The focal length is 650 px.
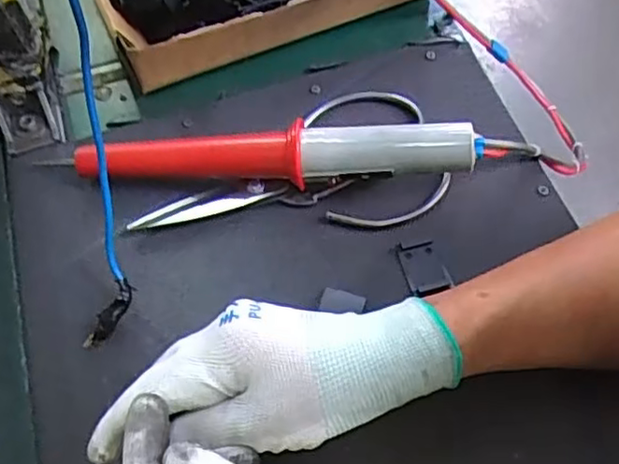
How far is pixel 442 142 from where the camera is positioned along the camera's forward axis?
0.39m

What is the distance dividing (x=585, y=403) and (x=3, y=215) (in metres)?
0.37

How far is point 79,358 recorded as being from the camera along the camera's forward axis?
0.38 meters

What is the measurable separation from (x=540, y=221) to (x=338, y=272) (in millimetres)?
136

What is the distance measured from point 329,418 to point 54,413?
16.7cm

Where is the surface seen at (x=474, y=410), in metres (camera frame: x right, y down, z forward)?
(0.088, 0.095, 0.347)

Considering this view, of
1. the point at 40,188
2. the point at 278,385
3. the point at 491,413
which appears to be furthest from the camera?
the point at 40,188

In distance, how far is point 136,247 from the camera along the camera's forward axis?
41.1cm

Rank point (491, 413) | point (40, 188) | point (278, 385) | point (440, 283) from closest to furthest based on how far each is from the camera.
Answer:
point (278, 385) < point (491, 413) < point (440, 283) < point (40, 188)

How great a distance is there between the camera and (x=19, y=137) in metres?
0.46

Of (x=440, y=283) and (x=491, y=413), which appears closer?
(x=491, y=413)

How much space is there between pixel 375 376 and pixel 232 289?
0.13 meters

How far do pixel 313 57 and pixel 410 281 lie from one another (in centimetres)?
18.9

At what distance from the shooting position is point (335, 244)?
406 mm

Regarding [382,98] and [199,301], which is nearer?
[199,301]

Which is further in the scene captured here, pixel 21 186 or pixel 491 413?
pixel 21 186

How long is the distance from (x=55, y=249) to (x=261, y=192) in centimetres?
13.7

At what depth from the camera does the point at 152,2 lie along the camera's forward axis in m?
0.45

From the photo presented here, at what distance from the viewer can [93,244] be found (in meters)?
0.41

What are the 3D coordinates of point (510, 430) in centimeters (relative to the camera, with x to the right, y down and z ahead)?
(10.7, 10.6, 34.5)

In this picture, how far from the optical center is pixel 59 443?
0.35m

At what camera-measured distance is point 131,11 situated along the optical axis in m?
0.45

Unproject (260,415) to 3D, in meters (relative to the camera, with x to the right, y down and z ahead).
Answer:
(-0.022, 0.083, 0.292)
